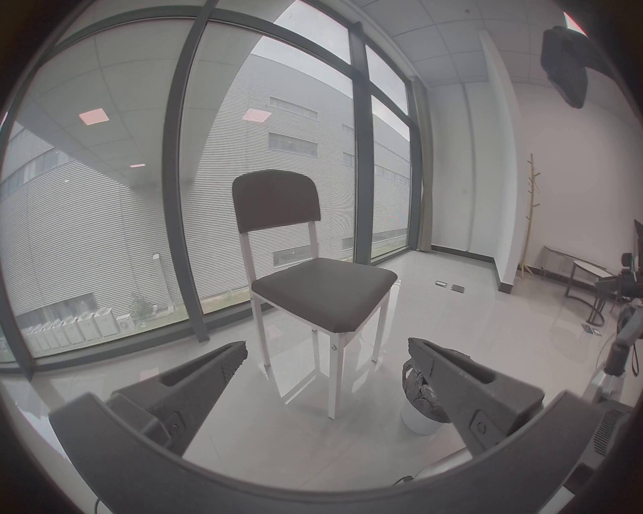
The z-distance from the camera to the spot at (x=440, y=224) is 2511 millimeters.
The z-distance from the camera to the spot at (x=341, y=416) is 469 millimeters.
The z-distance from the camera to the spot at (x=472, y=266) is 1886 millimeters.
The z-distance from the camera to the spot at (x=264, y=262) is 1112 millimeters.
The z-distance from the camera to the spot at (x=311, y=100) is 1058 millimeters.
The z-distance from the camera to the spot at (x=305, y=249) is 1325 millimeters.
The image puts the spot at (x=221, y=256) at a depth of 919 millimeters.
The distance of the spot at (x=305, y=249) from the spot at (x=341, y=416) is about 1070 millimeters.
